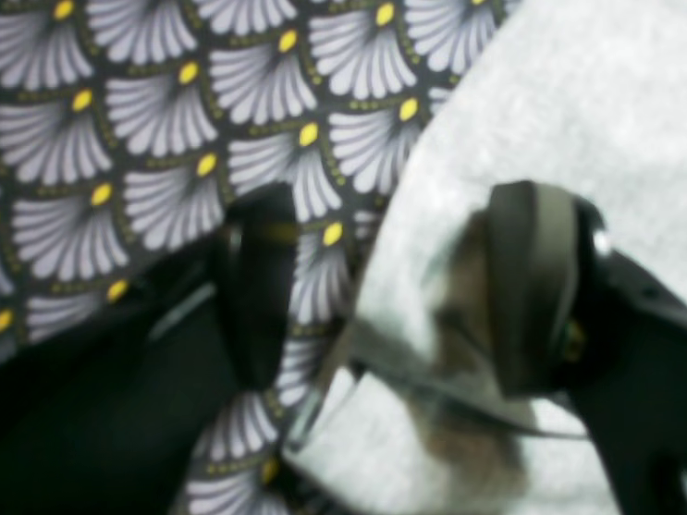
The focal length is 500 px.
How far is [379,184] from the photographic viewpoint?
5.19 inches

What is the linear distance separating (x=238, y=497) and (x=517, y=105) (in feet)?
0.401

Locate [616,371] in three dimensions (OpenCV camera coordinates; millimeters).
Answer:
(43, 18, 76)

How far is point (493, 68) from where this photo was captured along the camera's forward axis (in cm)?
13.0

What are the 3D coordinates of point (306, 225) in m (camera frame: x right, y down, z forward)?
(-0.009, -0.008, 0.132)

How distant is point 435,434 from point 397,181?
0.064 meters

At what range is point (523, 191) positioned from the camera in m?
0.093

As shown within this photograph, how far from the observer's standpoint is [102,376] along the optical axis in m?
0.066

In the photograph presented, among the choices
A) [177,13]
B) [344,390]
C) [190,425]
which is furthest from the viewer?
[177,13]

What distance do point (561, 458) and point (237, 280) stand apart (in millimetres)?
90

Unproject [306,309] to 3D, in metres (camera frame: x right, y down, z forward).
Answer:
(-0.009, 0.013, 0.131)

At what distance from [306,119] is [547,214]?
7.3 cm

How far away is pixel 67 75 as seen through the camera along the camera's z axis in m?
0.141

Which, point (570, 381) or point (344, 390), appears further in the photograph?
point (344, 390)

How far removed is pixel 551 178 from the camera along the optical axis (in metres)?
0.127

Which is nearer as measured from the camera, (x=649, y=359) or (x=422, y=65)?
(x=649, y=359)

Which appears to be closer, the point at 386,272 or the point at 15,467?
the point at 15,467

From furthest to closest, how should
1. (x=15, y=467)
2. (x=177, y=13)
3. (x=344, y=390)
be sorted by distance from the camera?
(x=177, y=13) > (x=344, y=390) > (x=15, y=467)

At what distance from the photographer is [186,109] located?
5.42 inches

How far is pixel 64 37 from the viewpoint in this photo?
0.142m

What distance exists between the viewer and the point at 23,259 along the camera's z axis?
0.137 meters

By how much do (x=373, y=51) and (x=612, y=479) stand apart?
11.4cm

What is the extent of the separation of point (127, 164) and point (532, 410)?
0.121 meters
